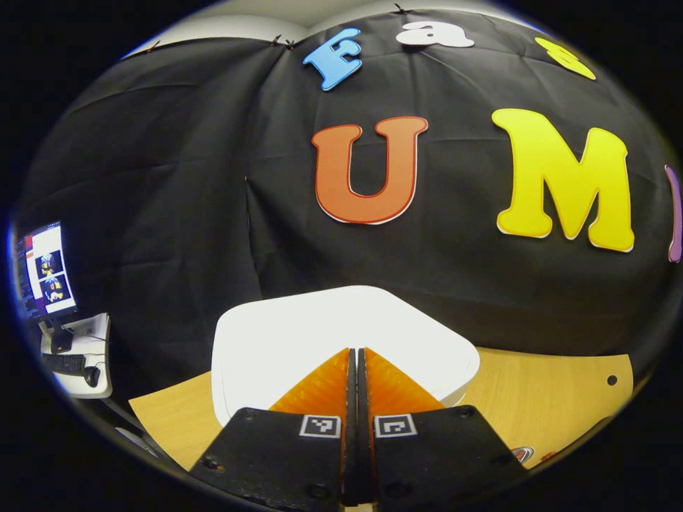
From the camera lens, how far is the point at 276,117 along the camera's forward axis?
592 millimetres

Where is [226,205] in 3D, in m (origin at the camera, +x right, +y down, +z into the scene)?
(-0.381, -0.188, 0.668)

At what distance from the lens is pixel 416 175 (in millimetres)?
430

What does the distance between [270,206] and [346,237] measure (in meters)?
0.28

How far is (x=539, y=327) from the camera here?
0.34 m

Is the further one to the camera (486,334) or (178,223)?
(178,223)

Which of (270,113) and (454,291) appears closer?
(454,291)

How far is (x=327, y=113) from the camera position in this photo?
0.52 meters

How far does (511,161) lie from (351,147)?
1.208 ft

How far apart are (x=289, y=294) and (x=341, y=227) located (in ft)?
1.15

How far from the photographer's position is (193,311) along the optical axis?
0.68 meters

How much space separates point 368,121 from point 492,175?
1.058ft

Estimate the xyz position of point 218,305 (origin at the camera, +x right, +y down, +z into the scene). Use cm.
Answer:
(-44.9, 19.7, 72.3)

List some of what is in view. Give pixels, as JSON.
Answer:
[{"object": "monitor", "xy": [45, 270]}, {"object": "white garbage bin lid", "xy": [277, 334]}]

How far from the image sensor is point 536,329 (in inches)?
13.39

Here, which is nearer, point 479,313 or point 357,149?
point 479,313

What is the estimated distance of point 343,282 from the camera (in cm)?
60.6

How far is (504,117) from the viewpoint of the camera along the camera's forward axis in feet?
0.92
